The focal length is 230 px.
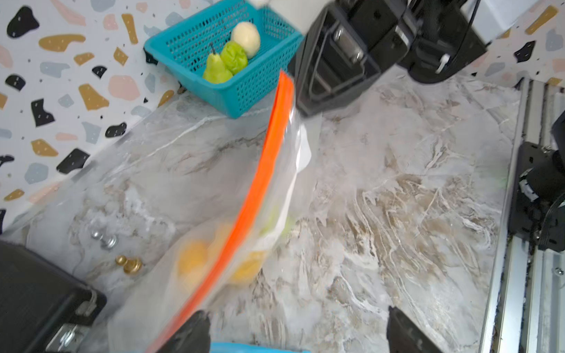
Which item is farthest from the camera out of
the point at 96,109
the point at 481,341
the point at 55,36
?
the point at 96,109

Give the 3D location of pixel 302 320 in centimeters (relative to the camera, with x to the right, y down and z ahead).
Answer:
(2.7, 18.5, 30.7)

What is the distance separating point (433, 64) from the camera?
0.775ft

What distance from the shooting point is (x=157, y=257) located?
37.7cm

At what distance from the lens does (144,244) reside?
15.44 inches

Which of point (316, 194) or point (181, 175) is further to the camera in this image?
point (181, 175)

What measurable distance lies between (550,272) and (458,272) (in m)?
0.130

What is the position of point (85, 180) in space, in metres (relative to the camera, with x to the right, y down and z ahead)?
(-0.383, 0.009, 0.483)

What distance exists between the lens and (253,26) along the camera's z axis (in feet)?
2.064

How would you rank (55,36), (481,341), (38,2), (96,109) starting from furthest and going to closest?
(96,109) → (55,36) → (38,2) → (481,341)

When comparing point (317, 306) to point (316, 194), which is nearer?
point (317, 306)

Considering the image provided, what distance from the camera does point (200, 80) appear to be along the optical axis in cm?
45.5

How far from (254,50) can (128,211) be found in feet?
1.512

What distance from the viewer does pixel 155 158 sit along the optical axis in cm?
49.6

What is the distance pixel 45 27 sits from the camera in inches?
16.35

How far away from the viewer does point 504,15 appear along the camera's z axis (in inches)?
8.16

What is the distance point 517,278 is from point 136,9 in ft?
2.633

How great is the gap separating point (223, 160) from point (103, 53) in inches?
11.73

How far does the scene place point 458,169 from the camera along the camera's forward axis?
0.416m

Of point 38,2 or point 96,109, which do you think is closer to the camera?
point 38,2

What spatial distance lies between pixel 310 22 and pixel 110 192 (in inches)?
17.98

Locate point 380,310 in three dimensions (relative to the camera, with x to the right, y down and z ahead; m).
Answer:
(0.135, 0.174, 0.304)

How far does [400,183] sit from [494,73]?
42.7 centimetres
